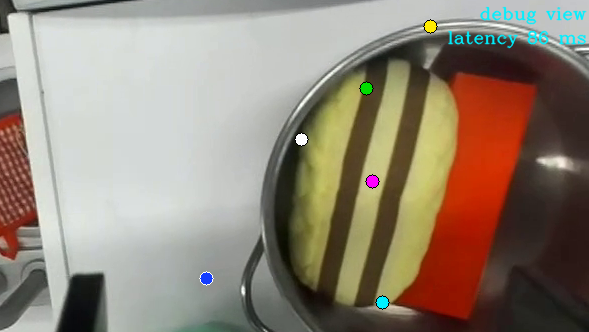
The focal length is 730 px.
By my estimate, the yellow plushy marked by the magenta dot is 0.26 m from the camera.
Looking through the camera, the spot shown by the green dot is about 0.26 m away.
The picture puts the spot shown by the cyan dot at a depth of 0.27 m.
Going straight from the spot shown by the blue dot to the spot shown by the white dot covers 0.08 m.
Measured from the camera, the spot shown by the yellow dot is 0.25 m away.
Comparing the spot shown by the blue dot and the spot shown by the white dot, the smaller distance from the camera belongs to the spot shown by the white dot.
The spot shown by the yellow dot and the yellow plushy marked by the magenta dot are 0.05 m apart.
